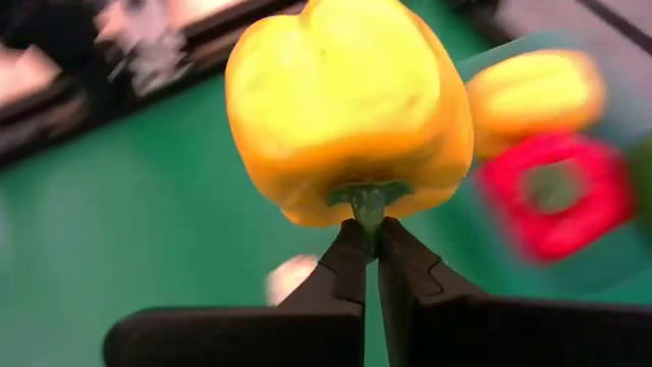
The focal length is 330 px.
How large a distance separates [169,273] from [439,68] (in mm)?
269

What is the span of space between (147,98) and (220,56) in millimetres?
88

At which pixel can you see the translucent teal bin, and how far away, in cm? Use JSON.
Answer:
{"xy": [601, 269], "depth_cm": 23.3}

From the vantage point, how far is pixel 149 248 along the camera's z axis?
11.24 inches

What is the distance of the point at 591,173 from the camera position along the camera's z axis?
18.7 cm

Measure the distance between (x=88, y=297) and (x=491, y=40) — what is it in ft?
1.437

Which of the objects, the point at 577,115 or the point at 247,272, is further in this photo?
the point at 247,272

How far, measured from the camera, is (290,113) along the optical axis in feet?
0.272

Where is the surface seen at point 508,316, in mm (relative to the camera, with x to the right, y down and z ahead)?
(19, 14, 34)

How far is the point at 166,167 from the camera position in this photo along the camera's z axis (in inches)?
12.51

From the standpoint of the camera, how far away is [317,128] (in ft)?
0.266

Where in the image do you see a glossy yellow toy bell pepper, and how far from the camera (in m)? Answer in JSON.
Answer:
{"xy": [351, 113], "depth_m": 0.080}

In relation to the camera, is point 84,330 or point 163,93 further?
point 163,93

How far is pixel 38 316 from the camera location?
0.270 m

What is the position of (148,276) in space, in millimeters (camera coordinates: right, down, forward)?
(-148, 78, 275)

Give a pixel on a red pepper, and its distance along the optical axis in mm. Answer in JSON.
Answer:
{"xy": [555, 194], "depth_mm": 188}

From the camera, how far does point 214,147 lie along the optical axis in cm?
32.3

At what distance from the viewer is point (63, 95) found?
344 millimetres

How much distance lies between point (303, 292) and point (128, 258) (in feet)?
0.913

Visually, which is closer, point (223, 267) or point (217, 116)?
point (223, 267)
